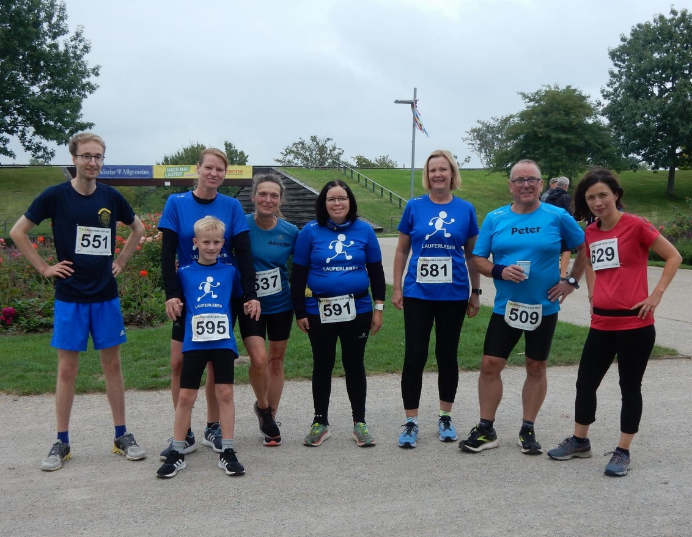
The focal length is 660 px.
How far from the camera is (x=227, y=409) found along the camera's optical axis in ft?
14.6

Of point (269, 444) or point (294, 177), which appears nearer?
point (269, 444)

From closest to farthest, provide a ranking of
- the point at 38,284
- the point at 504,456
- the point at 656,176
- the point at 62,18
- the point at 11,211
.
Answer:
the point at 504,456 < the point at 38,284 < the point at 11,211 < the point at 62,18 < the point at 656,176

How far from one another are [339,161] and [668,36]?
109 ft

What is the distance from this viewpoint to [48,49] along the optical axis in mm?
45503

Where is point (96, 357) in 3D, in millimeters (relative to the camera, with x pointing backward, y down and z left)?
(-7339, 992, 2794)

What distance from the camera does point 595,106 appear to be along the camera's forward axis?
1954 inches

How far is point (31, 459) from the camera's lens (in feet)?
14.7

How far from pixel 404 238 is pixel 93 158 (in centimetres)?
234

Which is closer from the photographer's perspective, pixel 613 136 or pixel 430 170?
pixel 430 170

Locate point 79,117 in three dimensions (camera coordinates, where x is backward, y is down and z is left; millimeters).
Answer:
(-47363, -10905, 19232)

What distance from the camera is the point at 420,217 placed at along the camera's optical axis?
16.4ft

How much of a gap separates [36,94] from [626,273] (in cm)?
4864

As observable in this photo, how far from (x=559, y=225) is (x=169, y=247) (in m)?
2.78

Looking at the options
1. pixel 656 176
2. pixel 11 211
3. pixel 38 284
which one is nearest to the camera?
pixel 38 284

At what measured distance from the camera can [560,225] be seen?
15.7 feet

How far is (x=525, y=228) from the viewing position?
4740mm

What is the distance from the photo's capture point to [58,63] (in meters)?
45.8

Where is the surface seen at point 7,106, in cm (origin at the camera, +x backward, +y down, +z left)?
(-4445, -1099, 2301)

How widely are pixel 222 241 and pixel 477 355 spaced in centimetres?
424

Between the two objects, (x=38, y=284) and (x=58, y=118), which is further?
(x=58, y=118)

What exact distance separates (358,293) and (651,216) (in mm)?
32322

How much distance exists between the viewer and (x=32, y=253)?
453cm
